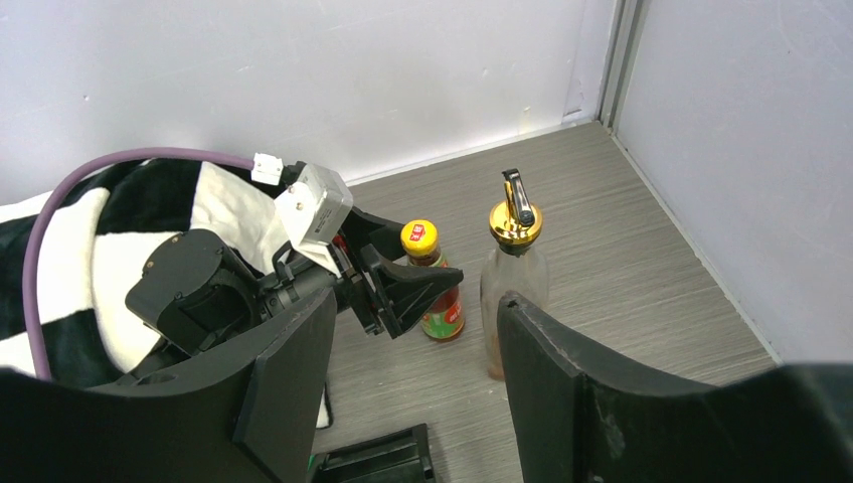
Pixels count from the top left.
Find which of the yellow cap at 418,235 and the yellow-capped bottle at 443,322 lies farther from the camera.
Answer: the yellow-capped bottle
How wide must the gripper open to fit around the yellow cap at 418,235?
Answer: around 3.3 centimetres
Distance of the gold pourer at 516,215 from the lens?
Answer: around 27.1 centimetres
